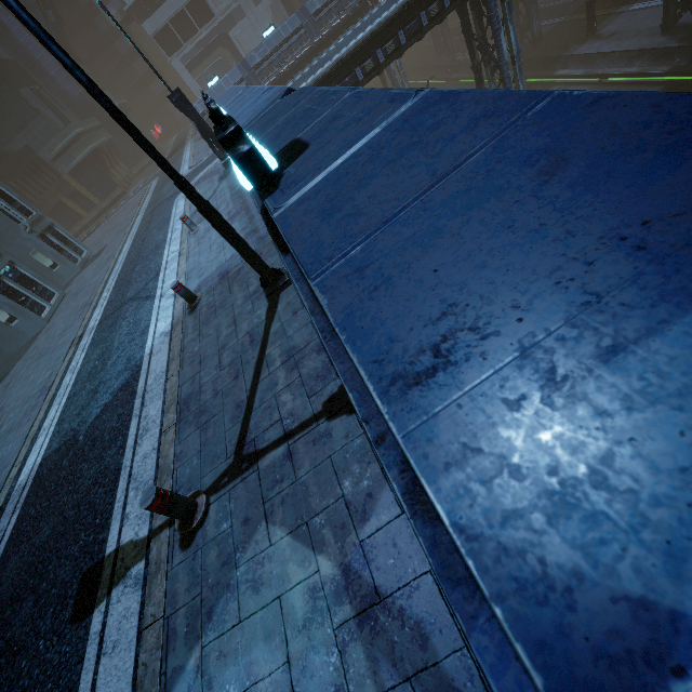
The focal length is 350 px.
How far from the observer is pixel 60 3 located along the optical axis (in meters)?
48.5

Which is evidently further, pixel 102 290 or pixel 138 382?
pixel 102 290

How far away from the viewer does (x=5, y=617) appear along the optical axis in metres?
4.62

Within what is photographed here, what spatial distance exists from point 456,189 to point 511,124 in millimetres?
364

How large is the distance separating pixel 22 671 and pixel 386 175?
6285 mm

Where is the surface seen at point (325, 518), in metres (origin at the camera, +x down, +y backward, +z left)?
(1.50, -3.02, 0.17)

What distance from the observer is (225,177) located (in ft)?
45.9

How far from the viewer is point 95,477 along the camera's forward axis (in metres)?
5.53

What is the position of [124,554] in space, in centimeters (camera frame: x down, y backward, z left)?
(247, -411, 263)

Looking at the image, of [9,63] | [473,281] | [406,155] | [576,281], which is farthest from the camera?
[9,63]

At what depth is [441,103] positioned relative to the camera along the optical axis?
1808 millimetres

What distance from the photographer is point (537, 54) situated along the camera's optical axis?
32.5 meters

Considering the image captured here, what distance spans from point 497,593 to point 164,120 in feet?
249

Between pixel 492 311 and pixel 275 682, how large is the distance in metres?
3.10

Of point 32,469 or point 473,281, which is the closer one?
point 473,281

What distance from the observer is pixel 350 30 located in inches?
766

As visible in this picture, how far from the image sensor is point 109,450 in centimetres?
580

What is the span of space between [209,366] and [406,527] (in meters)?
4.21

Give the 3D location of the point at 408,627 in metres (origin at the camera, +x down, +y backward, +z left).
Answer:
(1.84, -2.26, -0.41)

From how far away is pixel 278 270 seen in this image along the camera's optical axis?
5914 millimetres

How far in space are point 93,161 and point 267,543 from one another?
4592cm

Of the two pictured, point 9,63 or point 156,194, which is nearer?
point 156,194

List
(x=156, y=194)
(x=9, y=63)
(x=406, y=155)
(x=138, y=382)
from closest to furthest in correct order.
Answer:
(x=406, y=155) → (x=138, y=382) → (x=156, y=194) → (x=9, y=63)
